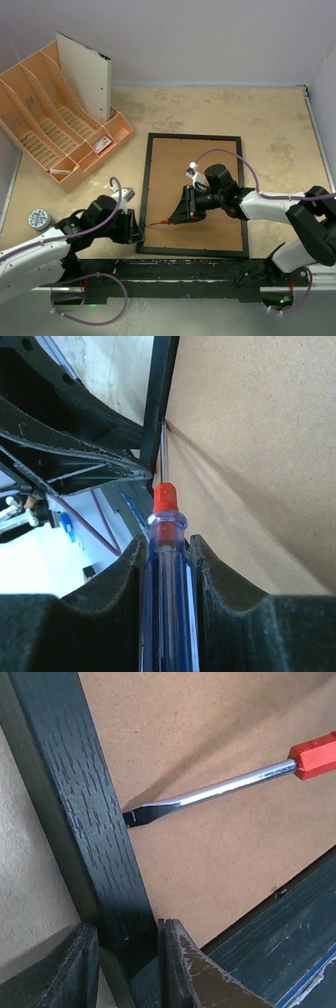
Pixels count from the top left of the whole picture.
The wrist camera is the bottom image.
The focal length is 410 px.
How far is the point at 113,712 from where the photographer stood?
0.434 feet

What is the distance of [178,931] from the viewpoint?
126 millimetres

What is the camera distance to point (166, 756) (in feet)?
0.484

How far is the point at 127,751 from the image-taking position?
0.454 ft

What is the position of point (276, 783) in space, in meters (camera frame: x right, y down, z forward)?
(0.048, -0.025, 0.185)

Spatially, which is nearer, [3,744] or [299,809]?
[3,744]

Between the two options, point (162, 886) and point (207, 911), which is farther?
point (207, 911)

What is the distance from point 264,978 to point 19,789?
6.71 inches

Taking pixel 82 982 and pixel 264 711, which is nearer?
pixel 82 982

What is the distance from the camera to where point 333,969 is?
27.5cm

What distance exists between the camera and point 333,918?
260 mm

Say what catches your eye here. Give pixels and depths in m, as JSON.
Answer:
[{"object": "rail", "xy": [57, 772], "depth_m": 0.113}]

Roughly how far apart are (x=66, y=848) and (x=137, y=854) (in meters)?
0.031

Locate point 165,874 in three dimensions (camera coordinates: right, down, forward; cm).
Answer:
(-0.1, 1.3, 16.0)

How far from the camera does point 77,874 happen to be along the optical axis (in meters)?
0.130

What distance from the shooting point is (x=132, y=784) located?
0.467ft

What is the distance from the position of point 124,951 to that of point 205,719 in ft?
0.296

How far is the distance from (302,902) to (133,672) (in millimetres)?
159
